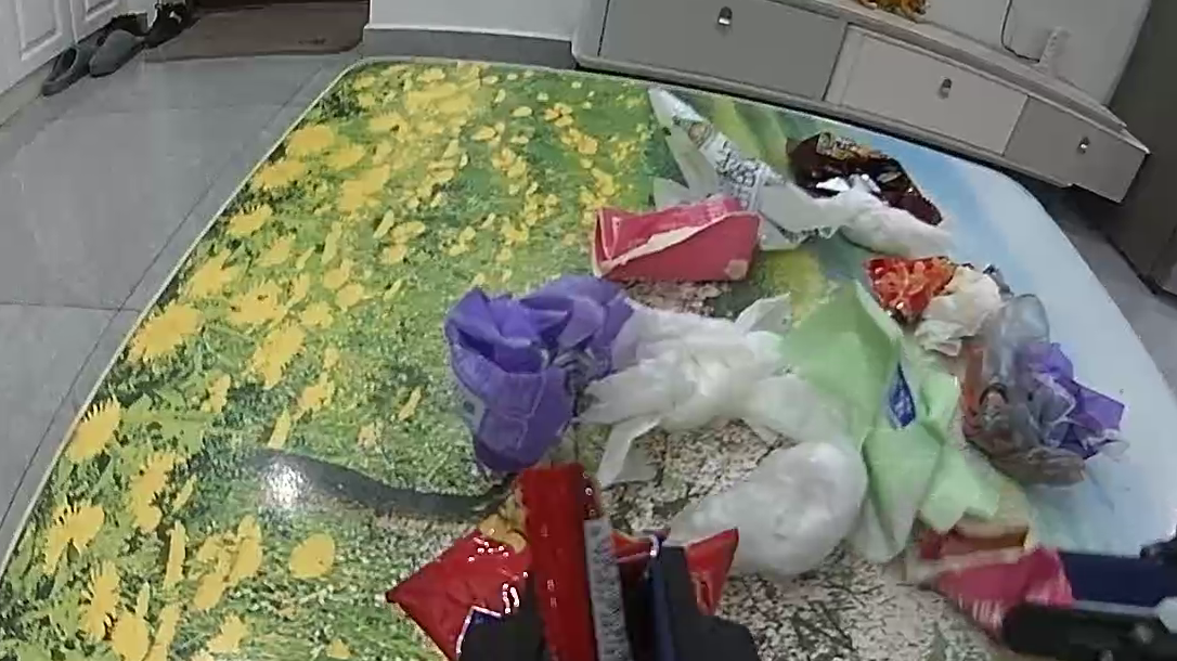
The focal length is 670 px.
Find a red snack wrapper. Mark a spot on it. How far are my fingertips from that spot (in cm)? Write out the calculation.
Where the fingertips would meet: at (608, 565), depth ≈ 13.1 cm
Red snack wrapper: at (706, 241), depth ≈ 28.4 cm
Ahead = object depth - fingertip depth = 28.4 - 13.1 = 15.3 cm
Right of the fingertips ≈ 4.2 cm
Down from the fingertips ≈ -10.0 cm
Total distance = sqrt(ahead^2 + right^2 + down^2) = sqrt(15.3^2 + 4.2^2 + (-10.0)^2) = 18.8 cm
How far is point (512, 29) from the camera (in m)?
1.67
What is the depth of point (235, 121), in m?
1.34
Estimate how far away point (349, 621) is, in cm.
17.0
